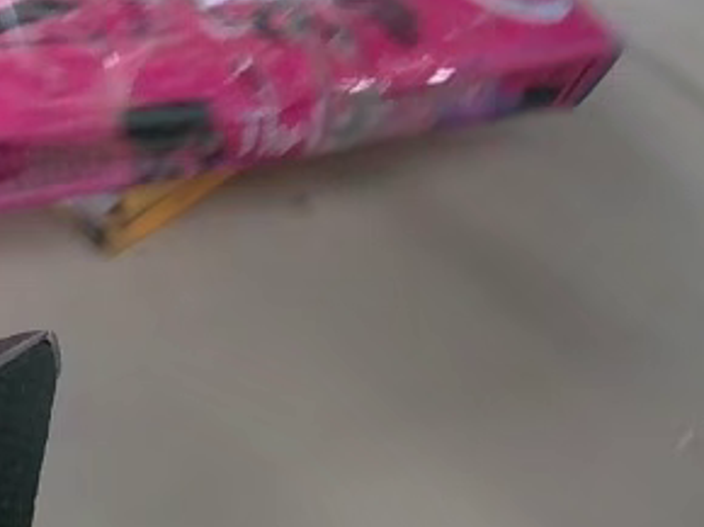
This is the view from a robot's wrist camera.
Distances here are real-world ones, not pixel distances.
Q: distance between the spot at (362, 397) and the spot at (268, 244)? Answer in a sentence.
Answer: That's roughly 1.9 inches.
What distance is there between the spot at (161, 329) and the spot at (40, 290)? Tell me briefly.
Answer: approx 1.1 inches
what is distance of the spot at (161, 329) to the camera
Tell me briefly.
Answer: About 8.3 inches from the camera.
Estimate the camera's range to the spot at (426, 499). Tell me briefly.
Answer: Depth: 7.9 inches.
